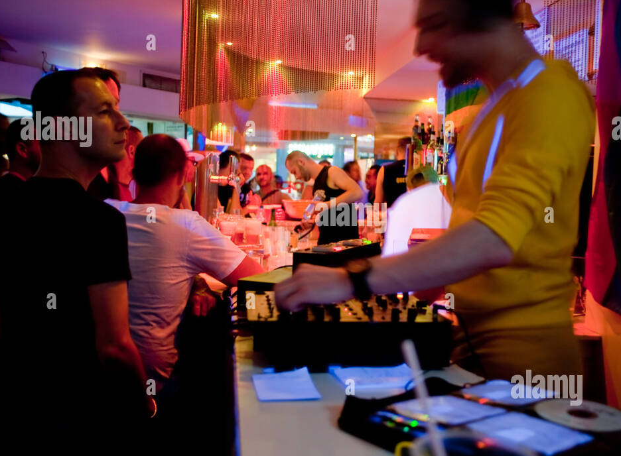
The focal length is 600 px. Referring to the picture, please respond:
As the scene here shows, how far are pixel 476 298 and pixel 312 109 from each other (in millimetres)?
8717

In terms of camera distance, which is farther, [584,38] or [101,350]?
[584,38]

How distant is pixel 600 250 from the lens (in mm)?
2342

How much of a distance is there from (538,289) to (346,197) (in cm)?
420

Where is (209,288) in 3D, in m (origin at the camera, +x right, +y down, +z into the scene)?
(-0.46, 0.28, 2.81)

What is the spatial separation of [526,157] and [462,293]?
1.25 ft

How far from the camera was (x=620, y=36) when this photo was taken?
7.33 feet

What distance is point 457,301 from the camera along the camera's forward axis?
1.41 meters

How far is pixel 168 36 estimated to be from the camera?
359 inches

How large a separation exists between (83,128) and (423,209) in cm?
236

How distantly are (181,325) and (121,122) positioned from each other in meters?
1.02

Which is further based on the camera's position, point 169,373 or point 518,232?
point 169,373

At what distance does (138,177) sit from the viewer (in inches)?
98.4

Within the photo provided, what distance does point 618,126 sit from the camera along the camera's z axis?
225 cm

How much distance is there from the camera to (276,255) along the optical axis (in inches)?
133

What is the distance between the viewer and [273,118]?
9.01 metres

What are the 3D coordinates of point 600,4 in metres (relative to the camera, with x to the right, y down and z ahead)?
(1.39, -1.07, 2.82)

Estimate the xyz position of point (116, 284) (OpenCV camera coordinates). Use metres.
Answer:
(-0.47, 0.14, 1.50)

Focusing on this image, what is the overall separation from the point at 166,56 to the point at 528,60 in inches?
397

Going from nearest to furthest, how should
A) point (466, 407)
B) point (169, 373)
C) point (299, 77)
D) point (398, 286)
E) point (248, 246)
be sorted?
point (466, 407), point (398, 286), point (169, 373), point (299, 77), point (248, 246)

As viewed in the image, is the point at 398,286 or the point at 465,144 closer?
the point at 398,286

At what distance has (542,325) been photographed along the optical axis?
1318 mm

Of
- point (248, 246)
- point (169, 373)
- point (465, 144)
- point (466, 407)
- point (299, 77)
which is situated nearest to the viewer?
point (466, 407)
